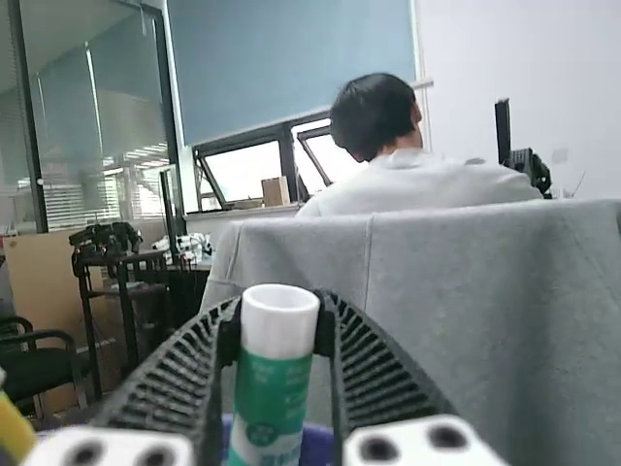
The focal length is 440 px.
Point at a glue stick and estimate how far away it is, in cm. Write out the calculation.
Pixel: (270, 389)
Opposite edges: (236, 373), (308, 379)
Apparent span = √((308 − 236)² + (379 − 373)²) = 72 px
True span ≈ 2.0 cm
Distance = focal length × true span ÷ apparent span = 440 × 2.0 ÷ 72 = 12.2 cm
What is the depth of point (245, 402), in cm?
12.1
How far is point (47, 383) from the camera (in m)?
1.68
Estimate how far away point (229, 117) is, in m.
3.03
